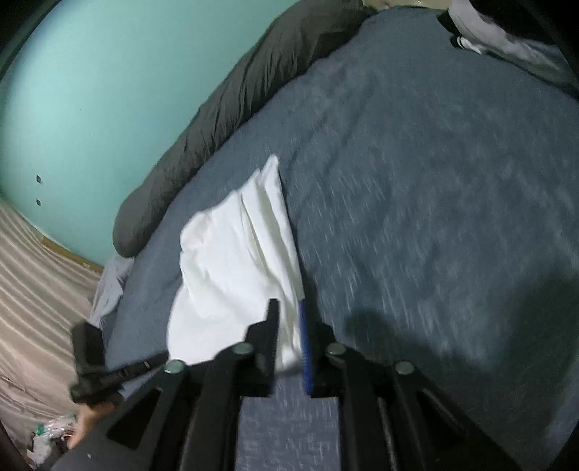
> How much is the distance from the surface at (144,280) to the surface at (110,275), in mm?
847
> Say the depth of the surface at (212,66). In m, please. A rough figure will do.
0.76
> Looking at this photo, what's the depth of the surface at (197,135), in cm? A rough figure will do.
78
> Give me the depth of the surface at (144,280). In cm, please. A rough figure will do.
71
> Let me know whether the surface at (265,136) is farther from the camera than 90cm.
No.
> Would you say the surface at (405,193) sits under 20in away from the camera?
Yes.
